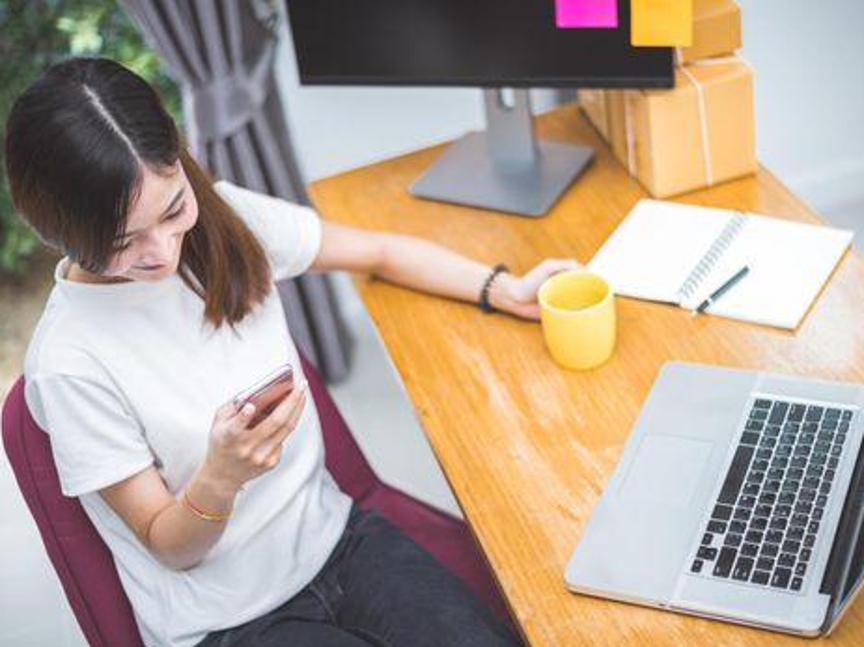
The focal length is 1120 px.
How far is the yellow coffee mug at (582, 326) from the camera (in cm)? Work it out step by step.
Opposite edges: (577, 269), (577, 370)
True size across the line of sight: about 12.5 cm
Apparent size = 370 - 269 = 101 px
Distance = focal length * true size / apparent size = 1120 * 12.5 / 101 = 138.6 cm
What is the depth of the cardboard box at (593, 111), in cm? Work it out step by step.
Opposite edges: (605, 90), (606, 141)
True size across the line of sight: about 8.4 cm
Apparent size = sqrt((606 - 605)^2 + (141 - 90)^2) = 51 px
Distance = focal length * true size / apparent size = 1120 * 8.4 / 51 = 184.5 cm
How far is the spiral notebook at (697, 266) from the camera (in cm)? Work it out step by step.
Opposite edges: (602, 244), (827, 282)
True size across the line of sight: about 30.6 cm
Apparent size = sqrt((827 - 602)^2 + (282 - 244)^2) = 228 px
Distance = focal length * true size / apparent size = 1120 * 30.6 / 228 = 150.3 cm
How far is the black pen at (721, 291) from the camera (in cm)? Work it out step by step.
Opposite edges: (695, 312), (749, 266)
True size across the line of sight: about 9.2 cm
Apparent size = sqrt((749 - 695)^2 + (312 - 266)^2) = 71 px
Distance = focal length * true size / apparent size = 1120 * 9.2 / 71 = 145.1 cm
